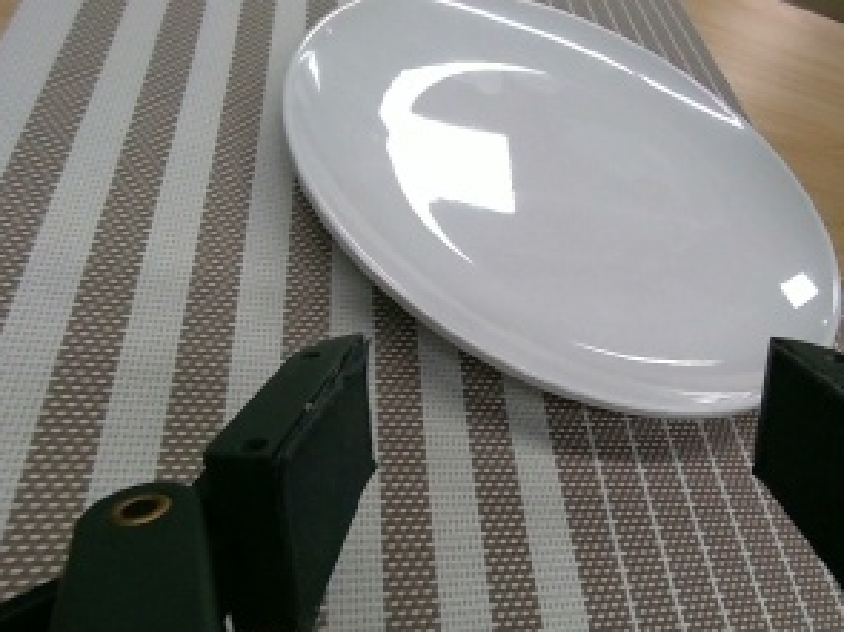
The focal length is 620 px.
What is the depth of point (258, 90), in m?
0.203
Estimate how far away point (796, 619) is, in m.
0.157
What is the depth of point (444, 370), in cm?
16.4
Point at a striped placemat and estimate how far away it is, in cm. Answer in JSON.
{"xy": [576, 550], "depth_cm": 14.7}
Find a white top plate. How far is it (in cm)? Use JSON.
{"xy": [550, 193], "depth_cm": 22.3}
